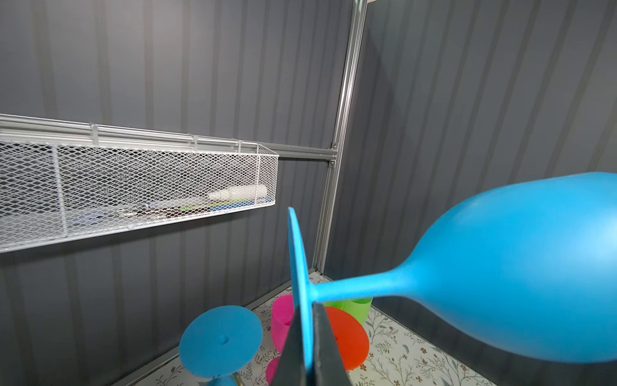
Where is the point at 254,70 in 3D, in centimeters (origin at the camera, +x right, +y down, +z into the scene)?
(-12.8, -27.0, 51.1)

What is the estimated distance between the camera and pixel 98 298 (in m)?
0.393

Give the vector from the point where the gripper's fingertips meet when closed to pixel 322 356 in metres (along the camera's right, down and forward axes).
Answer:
(0.005, -0.005, -0.029)

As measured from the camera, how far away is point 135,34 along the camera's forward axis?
341mm

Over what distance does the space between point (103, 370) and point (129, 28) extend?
58.9 centimetres

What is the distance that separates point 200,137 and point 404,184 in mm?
592

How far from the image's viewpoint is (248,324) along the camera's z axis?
0.230 meters

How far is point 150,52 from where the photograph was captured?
1.181 ft

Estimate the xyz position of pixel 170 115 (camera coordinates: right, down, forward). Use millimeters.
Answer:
(-260, -137, 405)

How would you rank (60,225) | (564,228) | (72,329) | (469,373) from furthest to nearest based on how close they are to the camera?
(469,373) → (72,329) → (60,225) → (564,228)

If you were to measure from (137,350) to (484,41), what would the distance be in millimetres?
1062

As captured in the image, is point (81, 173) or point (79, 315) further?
point (79, 315)

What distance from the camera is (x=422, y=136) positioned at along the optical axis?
65.1cm

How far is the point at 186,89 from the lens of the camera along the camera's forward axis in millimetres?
413

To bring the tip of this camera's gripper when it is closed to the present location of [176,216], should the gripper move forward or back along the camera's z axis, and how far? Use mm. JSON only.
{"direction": "forward", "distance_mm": 248}

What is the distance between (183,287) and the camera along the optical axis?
0.515 m

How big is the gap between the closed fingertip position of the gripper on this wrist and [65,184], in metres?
0.321

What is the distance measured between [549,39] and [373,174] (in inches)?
19.28

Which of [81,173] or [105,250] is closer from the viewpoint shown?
[81,173]

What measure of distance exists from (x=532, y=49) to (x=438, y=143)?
25.6 cm

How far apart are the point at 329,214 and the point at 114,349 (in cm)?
69.2

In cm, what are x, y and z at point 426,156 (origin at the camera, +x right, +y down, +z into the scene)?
(35.3, -10.4, 64.9)

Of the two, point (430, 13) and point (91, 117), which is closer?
point (91, 117)

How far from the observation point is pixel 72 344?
380 millimetres

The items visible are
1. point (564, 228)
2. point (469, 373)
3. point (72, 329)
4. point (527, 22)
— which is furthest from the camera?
point (469, 373)

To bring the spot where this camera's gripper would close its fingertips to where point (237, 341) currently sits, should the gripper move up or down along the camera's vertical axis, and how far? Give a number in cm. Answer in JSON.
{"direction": "down", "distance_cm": 8.5}

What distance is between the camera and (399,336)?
0.637m
